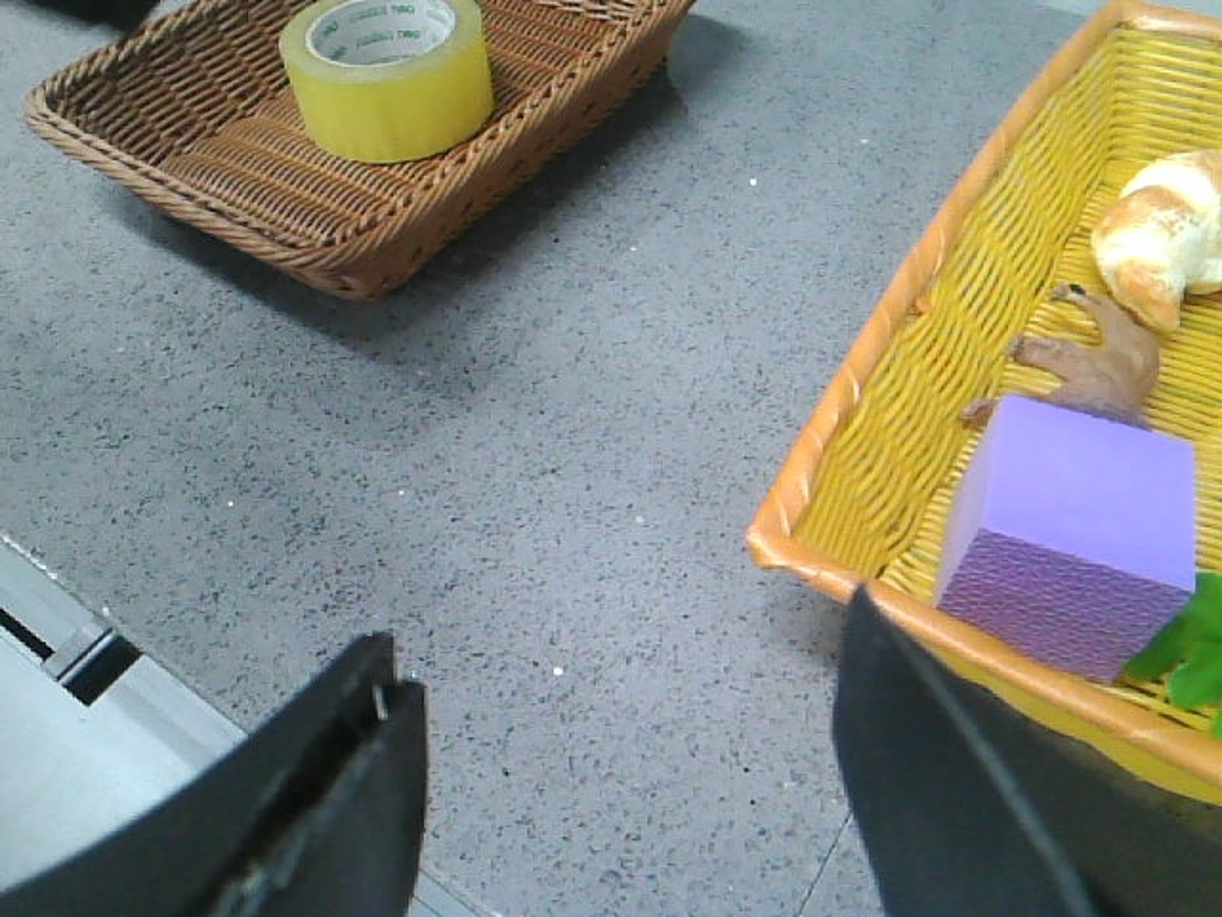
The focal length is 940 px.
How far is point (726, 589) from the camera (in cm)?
36.0
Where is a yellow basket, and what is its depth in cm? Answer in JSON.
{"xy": [854, 507], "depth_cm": 32.6}
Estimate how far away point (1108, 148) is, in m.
0.48
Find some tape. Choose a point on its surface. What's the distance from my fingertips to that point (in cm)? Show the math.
Where the fingertips would meet: at (628, 694), depth ≈ 11.7 cm
Tape: at (392, 77), depth ≈ 48.8 cm
Ahead = object depth - fingertip depth = 48.8 - 11.7 = 37.1 cm
Right of the fingertips ≈ -11.2 cm
Down from the fingertips ≈ -21.7 cm
Distance = √(ahead² + right² + down²) = √(37.1² + (-11.2)² + (-21.7)²) = 44.4 cm
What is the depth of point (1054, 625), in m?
0.30
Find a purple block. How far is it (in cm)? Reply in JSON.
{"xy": [1072, 530], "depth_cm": 28.1}
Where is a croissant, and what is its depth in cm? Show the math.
Location: (1156, 243)
Edges: (1157, 161), (1157, 329)
Size in pixels = 329 - 161 = 168 px
True size ≈ 7.8 cm
Distance = focal length · true size / size in pixels = 940 · 7.8 / 168 = 43.6 cm
